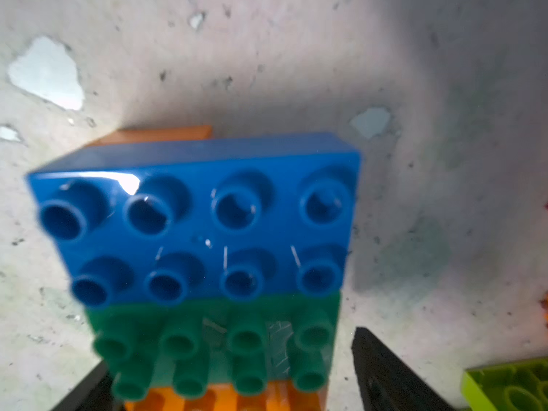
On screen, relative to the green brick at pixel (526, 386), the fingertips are higher.
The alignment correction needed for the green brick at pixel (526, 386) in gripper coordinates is 15.2 centimetres to the right and 5.4 centimetres down.
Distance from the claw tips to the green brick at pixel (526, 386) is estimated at 16.2 centimetres.
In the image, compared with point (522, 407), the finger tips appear higher.
